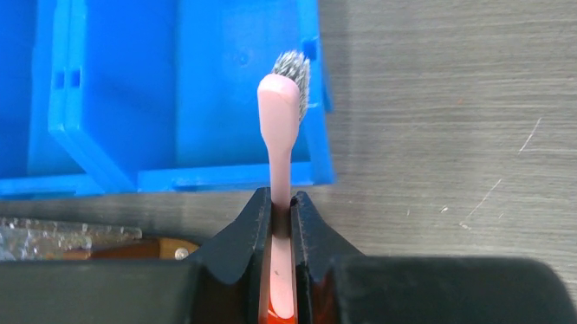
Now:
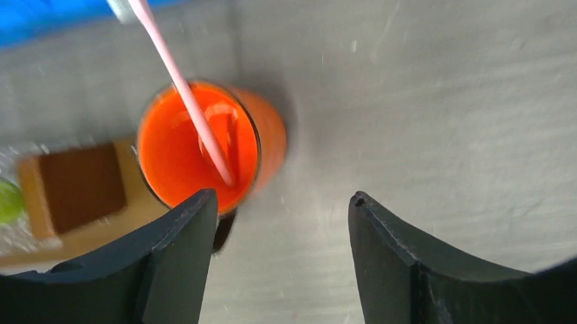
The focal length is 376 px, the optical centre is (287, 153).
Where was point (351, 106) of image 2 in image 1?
hidden
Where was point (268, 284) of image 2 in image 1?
out of view
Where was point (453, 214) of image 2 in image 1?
out of view
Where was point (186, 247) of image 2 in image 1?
on the gripper
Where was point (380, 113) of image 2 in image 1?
hidden
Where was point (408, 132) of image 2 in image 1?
hidden
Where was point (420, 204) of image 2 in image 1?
out of view
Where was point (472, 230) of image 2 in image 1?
out of view
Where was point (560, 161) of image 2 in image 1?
out of view
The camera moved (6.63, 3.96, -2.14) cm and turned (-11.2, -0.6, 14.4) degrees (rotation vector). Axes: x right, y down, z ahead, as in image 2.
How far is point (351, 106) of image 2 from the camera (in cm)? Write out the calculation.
Same point in image 1: hidden, so can't triangulate
Depth: about 30.0 cm
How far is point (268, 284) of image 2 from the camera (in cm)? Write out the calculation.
Same point in image 1: out of view, so can't triangulate
Depth: about 33.3 cm
